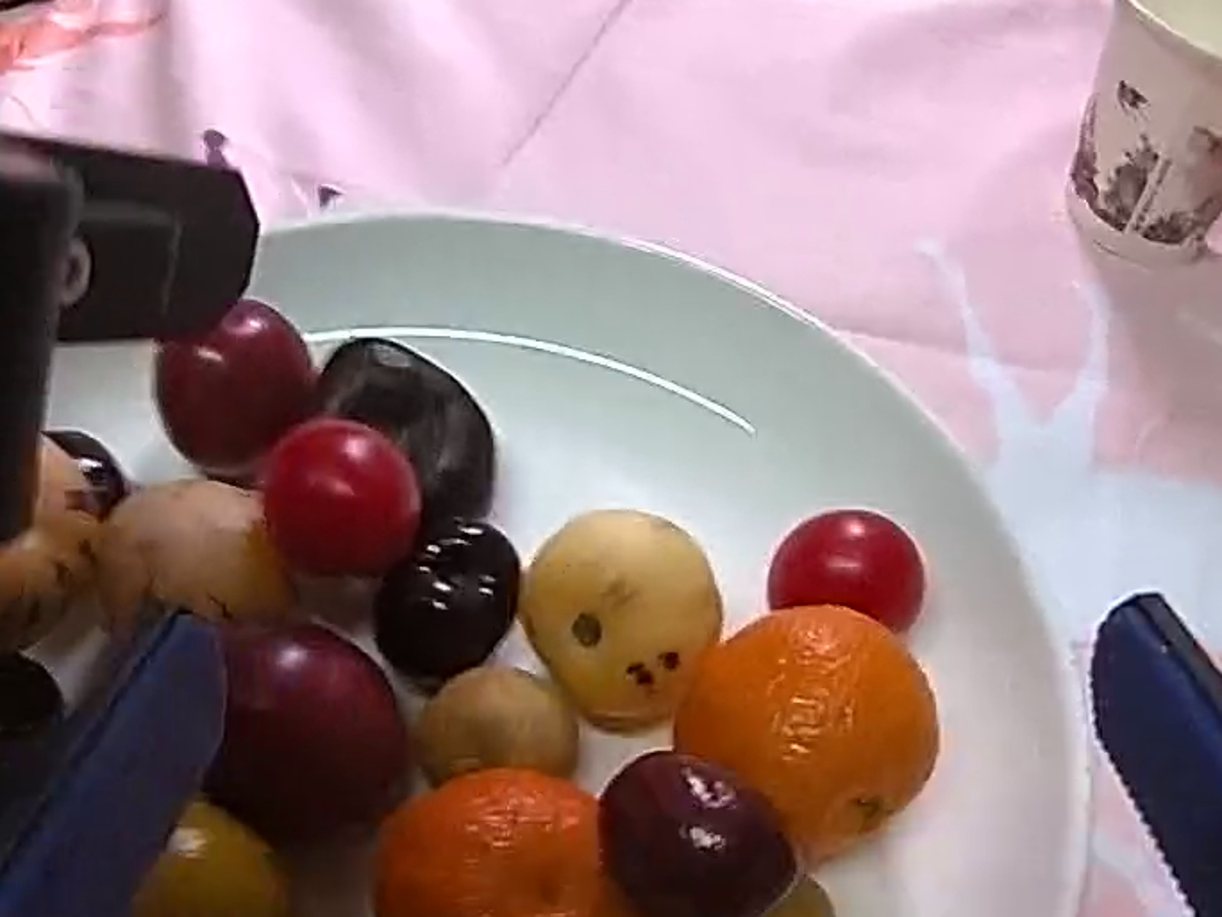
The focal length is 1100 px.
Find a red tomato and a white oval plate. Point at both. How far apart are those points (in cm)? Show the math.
Red tomato: at (853, 560), depth ≈ 20.2 cm
White oval plate: at (635, 374), depth ≈ 26.3 cm
Gap across the image ≈ 5.3 cm
Depth gap = 26.3 - 20.2 = 6.1 cm
Total distance = sqrt(gap across the image^2 + depth gap^2) = sqrt(5.3^2 + 6.1^2) = 8.1 cm
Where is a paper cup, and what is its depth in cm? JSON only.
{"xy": [1199, 75], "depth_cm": 28.6}
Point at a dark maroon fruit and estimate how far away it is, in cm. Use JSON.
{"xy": [694, 842], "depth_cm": 13.9}
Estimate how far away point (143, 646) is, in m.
0.098
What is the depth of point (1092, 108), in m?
0.330
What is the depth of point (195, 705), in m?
0.103
